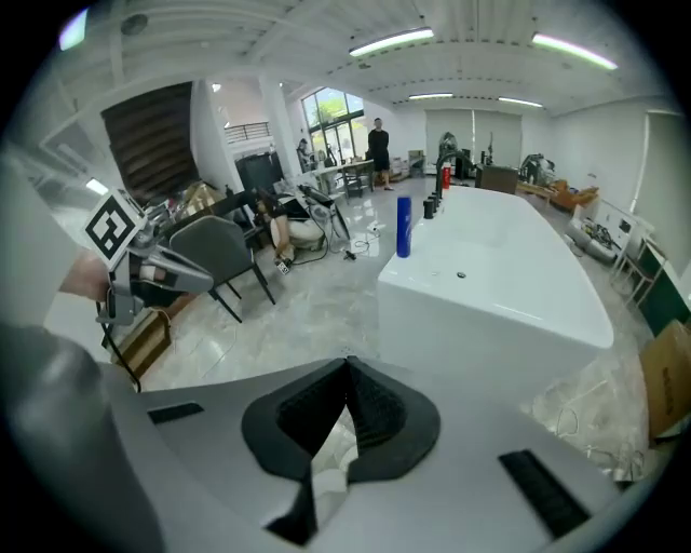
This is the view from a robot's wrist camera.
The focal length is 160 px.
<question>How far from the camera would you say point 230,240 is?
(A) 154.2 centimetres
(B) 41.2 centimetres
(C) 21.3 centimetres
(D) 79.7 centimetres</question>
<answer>D</answer>
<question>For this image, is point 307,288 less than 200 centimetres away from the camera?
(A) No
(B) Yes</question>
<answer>B</answer>
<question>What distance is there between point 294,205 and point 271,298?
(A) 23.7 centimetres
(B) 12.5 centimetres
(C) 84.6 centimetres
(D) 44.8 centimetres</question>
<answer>C</answer>
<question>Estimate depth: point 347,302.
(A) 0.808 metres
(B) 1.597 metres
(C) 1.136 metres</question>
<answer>C</answer>
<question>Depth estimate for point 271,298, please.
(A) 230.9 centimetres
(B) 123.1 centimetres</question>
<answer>B</answer>
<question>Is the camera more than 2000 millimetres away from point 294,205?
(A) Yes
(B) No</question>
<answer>B</answer>
